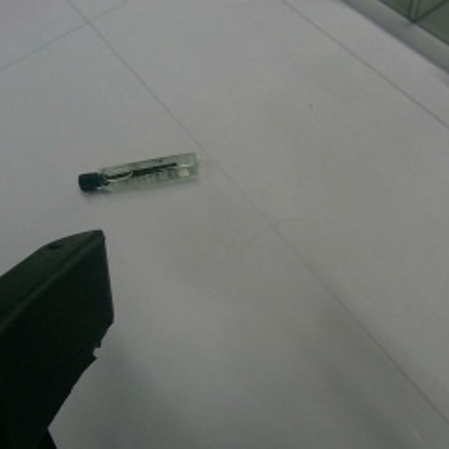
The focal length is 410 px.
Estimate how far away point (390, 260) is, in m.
0.16
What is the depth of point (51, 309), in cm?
6.8
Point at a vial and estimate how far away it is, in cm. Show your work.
Position in the image: (139, 173)
Edges: (79, 184), (197, 164)
Apparent size = sqrt((197 - 79)**2 + (184 - 164)**2) = 120 px
Physical size ~ 5.2 cm
Distance = focal length * physical size / apparent size = 410 * 5.2 / 120 = 17.8 cm
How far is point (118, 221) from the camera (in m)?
0.18
